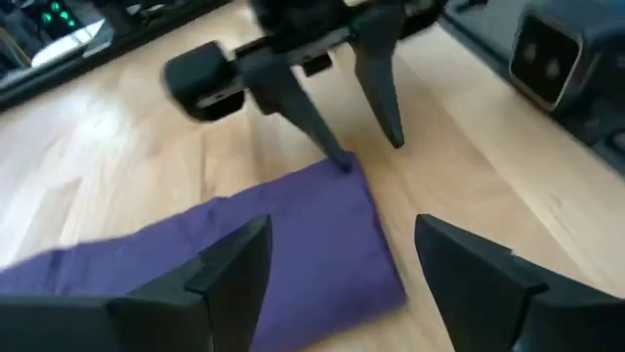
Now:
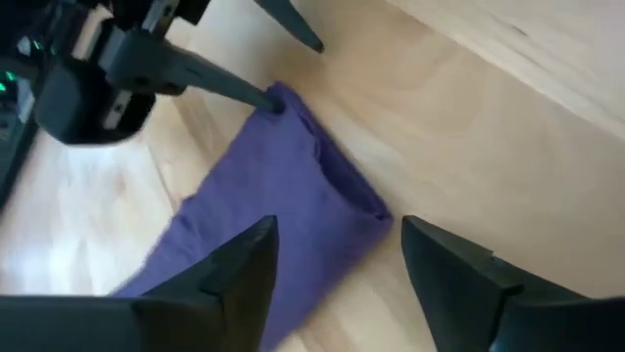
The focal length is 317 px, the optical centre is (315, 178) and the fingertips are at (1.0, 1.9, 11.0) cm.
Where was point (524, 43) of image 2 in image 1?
[559, 210]
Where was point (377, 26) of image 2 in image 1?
[452, 150]
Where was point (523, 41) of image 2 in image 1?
[558, 208]
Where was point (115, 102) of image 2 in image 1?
[221, 91]
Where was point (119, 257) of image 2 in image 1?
[115, 213]
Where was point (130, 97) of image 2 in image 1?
[234, 93]
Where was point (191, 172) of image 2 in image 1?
[237, 177]
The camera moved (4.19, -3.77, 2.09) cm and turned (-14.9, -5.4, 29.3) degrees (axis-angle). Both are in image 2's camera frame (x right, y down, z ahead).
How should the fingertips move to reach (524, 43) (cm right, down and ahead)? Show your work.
Match in image 1: (559, 210)
Lens distortion: small
Without the rotation = (559, 210) rotated by (14.9, 5.4, -29.3) degrees = (587, -22)
Disparity in y = -22 - 43 = -65 px
Pixels from centre = -22 - 178 = -200 px
Depth = (focal length * move down - pixels from centre * move ahead) / disparity = (317 * (-3.77) - (-200) * 2.09) / (-65) = (-1195.09 - (-418)) / (-65) = -777.09 / (-65) = 12.0 cm
Right of the camera = (x - centre x) * depth / focal length = (524 - 315) * 12.0 / 317 = 7.9 cm
Down from the camera = (y - centre y) * depth / focal length = (43 - 178) * 12.0 / 317 = -5.1 cm
Offset = (right, down, depth) - fingertips = (7.9, -5.1, 12.0) - (1.0, 1.9, 11.0) = (6.9, -7.0, 1.0) cm
Between the fingers? no
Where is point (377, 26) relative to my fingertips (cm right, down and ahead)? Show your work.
Match in image 1: (452, 150)
Lens distortion: small
Without the rotation = (452, 150) rotated by (14.9, 5.4, -29.3) degrees = (444, -20)
Disparity in x = 444 - 377 = 67 px
Pixels from centre = 444 - 315 = 129 px
Depth = (focal length * move right - pixels from centre * move ahead) / disparity = (317 * 4.19 - 129 * 2.09) / 67 = (1328.23 - 269.61) / 67 = 1058.62 / 67 = 15.8 cm
Right of the camera = (x - centre x) * depth / focal length = (377 - 315) * 15.8 / 317 = 3.1 cm
Down from the camera = (y - centre y) * depth / focal length = (26 - 178) * 15.8 / 317 = -7.6 cm
Offset = (right, down, depth) - fingertips = (3.1, -7.6, 15.8) - (1.0, 1.9, 11.0) = (2.1, -9.5, 4.8) cm
Between the fingers? no
